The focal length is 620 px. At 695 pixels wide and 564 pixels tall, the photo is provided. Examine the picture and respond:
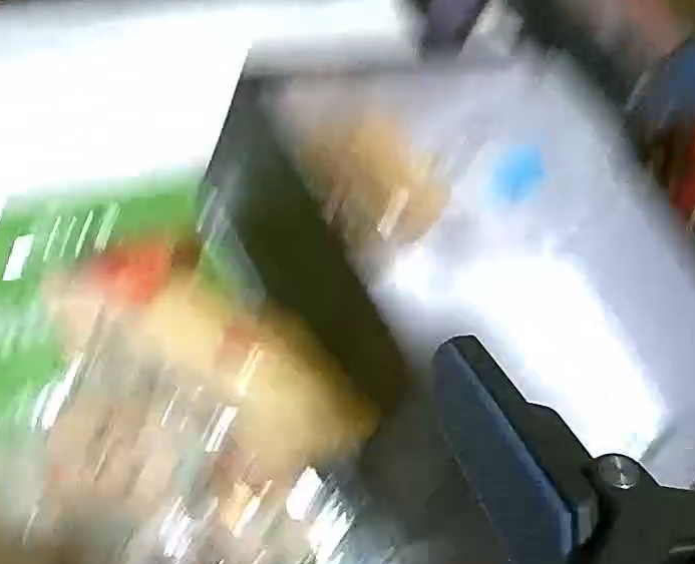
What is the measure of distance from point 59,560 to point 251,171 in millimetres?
221

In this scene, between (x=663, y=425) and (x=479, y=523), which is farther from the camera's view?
(x=663, y=425)

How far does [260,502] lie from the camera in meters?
0.295

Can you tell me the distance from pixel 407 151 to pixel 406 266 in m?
0.079

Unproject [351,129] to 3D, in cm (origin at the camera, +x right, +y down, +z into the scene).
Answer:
(0.4, -9.0, 36.4)

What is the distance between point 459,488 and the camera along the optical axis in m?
0.249

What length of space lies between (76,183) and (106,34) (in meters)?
0.150

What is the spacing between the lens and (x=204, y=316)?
33.1cm

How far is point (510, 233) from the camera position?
0.493m

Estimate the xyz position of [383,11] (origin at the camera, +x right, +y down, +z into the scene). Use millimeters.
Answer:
(44, -256, 562)

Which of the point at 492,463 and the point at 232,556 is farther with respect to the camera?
the point at 232,556

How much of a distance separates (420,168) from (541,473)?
32.2cm

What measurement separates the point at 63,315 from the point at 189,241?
0.285 feet

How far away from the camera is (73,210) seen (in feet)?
1.089

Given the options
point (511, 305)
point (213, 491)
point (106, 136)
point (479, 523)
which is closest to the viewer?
point (479, 523)

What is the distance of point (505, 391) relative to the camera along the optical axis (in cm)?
10.2

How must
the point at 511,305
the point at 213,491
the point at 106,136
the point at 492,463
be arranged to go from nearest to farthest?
the point at 492,463 < the point at 213,491 < the point at 106,136 < the point at 511,305

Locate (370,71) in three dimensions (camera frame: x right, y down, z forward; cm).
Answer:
(1.6, -12.0, 34.7)

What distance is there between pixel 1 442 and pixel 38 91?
243 mm

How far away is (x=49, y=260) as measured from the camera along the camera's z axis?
30.9cm

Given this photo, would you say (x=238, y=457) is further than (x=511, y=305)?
No

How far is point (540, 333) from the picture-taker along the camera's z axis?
45.0cm

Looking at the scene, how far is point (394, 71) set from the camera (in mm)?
358
